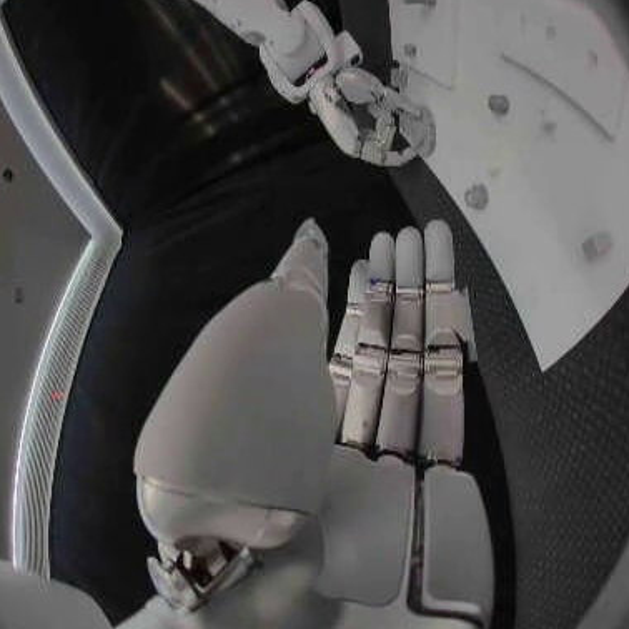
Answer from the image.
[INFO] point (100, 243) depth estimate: 118.4 centimetres
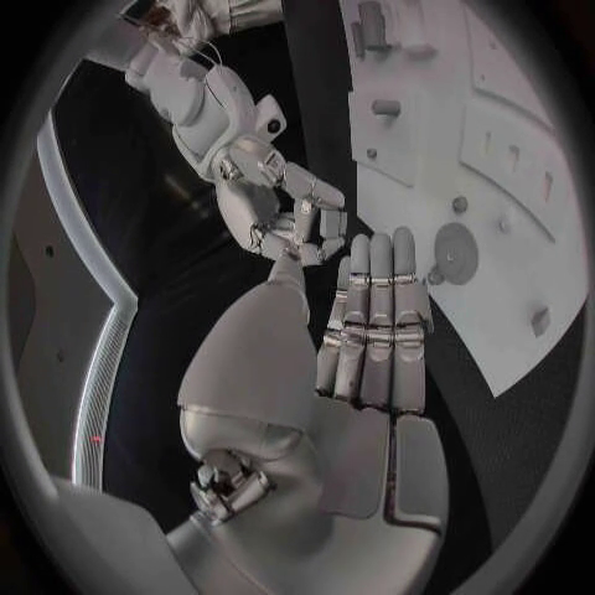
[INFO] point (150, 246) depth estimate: 108.3 centimetres
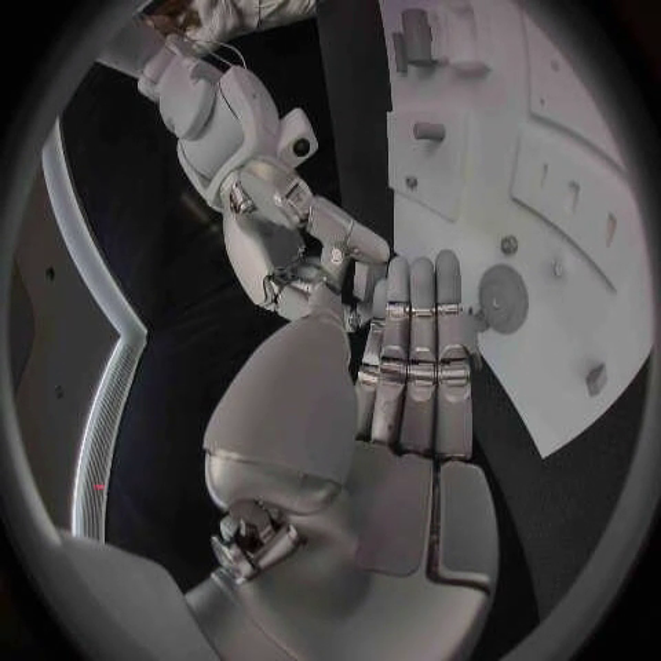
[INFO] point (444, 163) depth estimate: 15.1 centimetres
